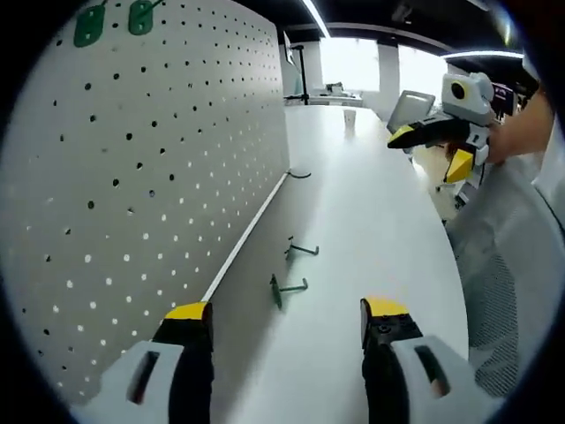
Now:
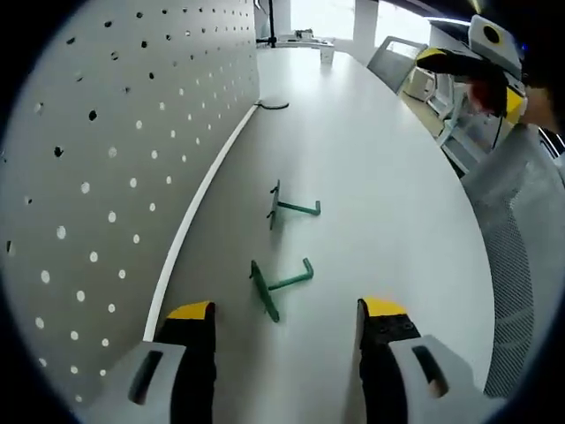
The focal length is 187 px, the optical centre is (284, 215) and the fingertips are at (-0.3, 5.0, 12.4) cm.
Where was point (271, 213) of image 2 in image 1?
[287, 251]
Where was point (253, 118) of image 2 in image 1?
[282, 188]
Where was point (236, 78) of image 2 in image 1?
[266, 144]
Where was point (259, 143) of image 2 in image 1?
[285, 206]
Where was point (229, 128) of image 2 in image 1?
[259, 200]
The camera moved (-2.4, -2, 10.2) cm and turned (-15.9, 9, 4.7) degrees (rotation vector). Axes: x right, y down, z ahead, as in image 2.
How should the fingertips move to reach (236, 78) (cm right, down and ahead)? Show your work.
Same point in image 1: (266, 144)
Lens distortion: too large to triangulate
Estimated depth: about 19.1 cm
Right of the camera: about -6.4 cm
Down from the camera: about -18.1 cm
From the fingertips = (right, down, depth) - fingertips = (-6.4, -18.1, 19.1) - (-0.3, 5.0, 12.4) = (-6.1, -23.1, 6.7) cm
Would the fingertips close on that exact spot? no
